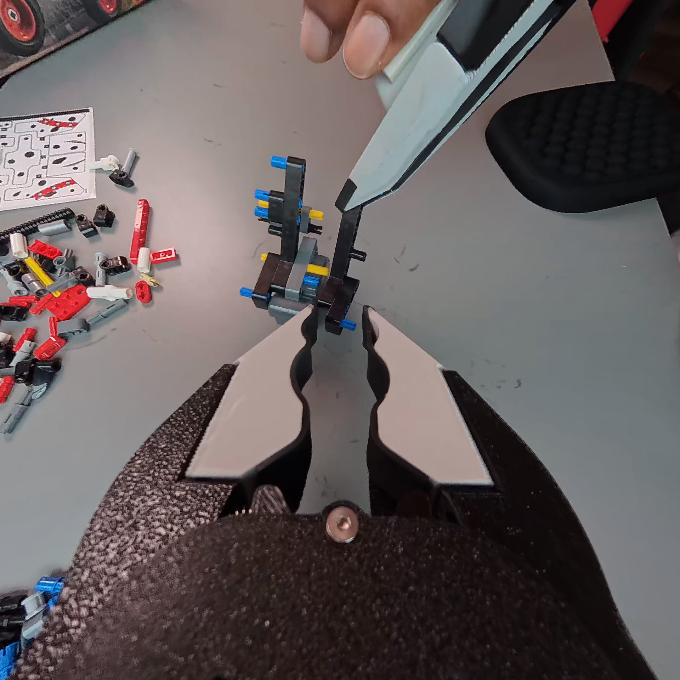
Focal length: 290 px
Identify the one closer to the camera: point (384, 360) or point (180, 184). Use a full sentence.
Looking at point (384, 360) and point (180, 184), the camera sits closer to point (384, 360).

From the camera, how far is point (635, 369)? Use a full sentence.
The camera depth at point (635, 369) is 18.8 centimeters.

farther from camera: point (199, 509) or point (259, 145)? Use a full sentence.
Of point (199, 509) and point (259, 145), the one farther from the camera is point (259, 145).

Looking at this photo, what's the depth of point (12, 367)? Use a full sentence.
By my estimate, point (12, 367) is 16.7 centimeters from the camera.

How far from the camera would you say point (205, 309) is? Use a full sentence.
The range from the camera to point (205, 309) is 18.9 centimeters.

